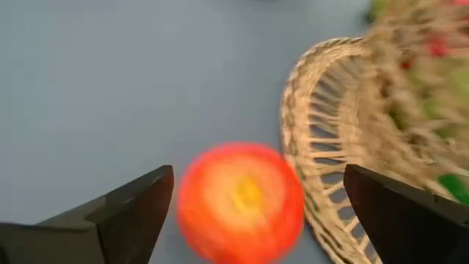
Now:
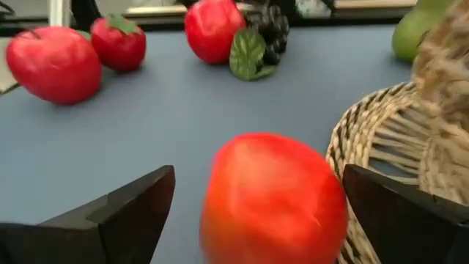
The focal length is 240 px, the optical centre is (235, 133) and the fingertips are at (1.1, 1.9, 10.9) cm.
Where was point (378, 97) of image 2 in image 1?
[331, 44]
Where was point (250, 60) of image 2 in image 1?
out of view
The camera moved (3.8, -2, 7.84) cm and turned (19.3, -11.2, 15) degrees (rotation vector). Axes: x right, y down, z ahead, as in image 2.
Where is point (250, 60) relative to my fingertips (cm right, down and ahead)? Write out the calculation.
Same point in image 1: out of view, so can't triangulate
Estimated depth ≈ 26.9 cm
Right of the camera = (x − centre x) × depth ÷ focal length = (250 − 235) × 26.9 ÷ 240 = 1.7 cm
Down from the camera = (y − centre y) × depth ÷ focal length = (60 − 133) × 26.9 ÷ 240 = -8.2 cm
From the fingertips = (right, down, depth) − fingertips = (1.7, -8.2, 26.9) − (1.1, 1.9, 10.9) = (0.6, -10.1, 16.0) cm
Would closing now pinch that exact spot? no
